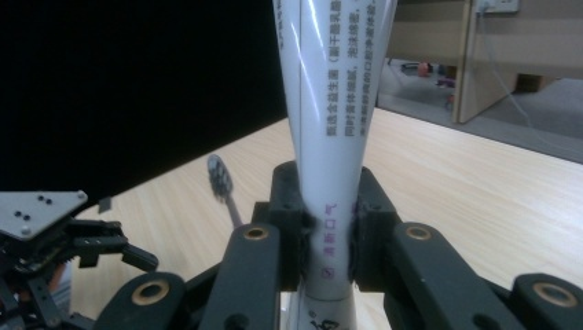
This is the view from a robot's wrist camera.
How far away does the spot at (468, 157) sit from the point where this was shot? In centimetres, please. 43.7 cm, roughly.
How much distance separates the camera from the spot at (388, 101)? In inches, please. Roughly 87.7 in.
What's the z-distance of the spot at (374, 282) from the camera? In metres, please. It's roughly 0.078 m from the lens.
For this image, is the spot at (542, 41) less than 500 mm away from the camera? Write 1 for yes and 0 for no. 0
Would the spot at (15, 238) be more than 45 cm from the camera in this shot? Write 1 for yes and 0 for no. 0
